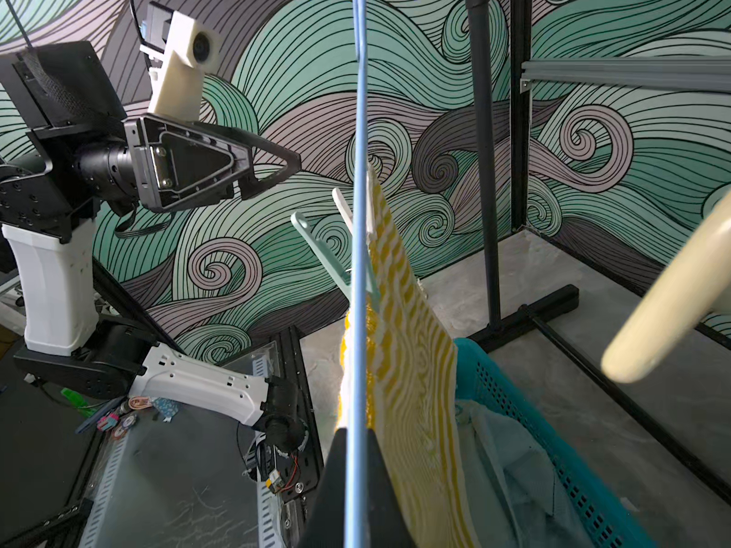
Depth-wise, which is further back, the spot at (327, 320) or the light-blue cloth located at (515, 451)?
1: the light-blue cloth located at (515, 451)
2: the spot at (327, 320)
2
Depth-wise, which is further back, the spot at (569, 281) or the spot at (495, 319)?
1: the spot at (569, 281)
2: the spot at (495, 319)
1
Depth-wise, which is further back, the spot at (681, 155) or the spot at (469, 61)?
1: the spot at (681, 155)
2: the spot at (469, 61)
2
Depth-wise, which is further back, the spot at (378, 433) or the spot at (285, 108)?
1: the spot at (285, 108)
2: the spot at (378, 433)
1
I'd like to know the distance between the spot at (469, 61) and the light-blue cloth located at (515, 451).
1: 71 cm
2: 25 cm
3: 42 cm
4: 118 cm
1
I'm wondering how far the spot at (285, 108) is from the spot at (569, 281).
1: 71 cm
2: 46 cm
1
